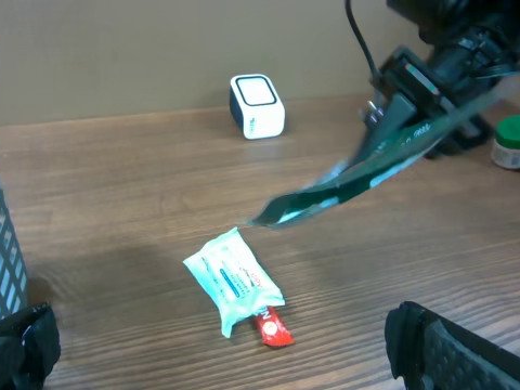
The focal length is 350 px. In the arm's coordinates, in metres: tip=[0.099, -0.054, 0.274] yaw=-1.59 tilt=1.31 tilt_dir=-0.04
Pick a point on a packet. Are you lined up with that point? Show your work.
Packet: at (228, 271)
Going straight down, the gripper lands: below the picture
Gap right in the picture ≈ 0.014 m
Gap up in the picture ≈ 0.204 m
Picture right, in the arm's axes = (cos(yaw), sin(yaw)) = (cos(-1.59), sin(-1.59)) = (-0.019, -1.000)
Picture up, in the arm's axes = (-sin(yaw), cos(yaw)) = (1.000, -0.019)
Move = gap right × picture right + gap up × picture up = 0.014 × (-0.019, -1.000) + 0.204 × (1.000, -0.019) = (0.204, -0.018) m
Goal = tip + move = (0.099, -0.054) + (0.204, -0.018) = (0.303, -0.072) m
Distance to move = √(0.204² + (-0.018)²) = 0.205 m
Lined up (within 0.02 m)? 0.205 ≥ 0.02, so no
